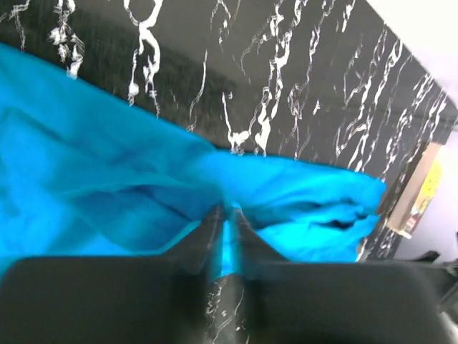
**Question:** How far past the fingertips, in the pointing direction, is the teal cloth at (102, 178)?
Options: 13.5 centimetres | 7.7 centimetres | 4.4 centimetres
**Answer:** 4.4 centimetres

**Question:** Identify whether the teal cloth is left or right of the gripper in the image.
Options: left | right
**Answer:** left

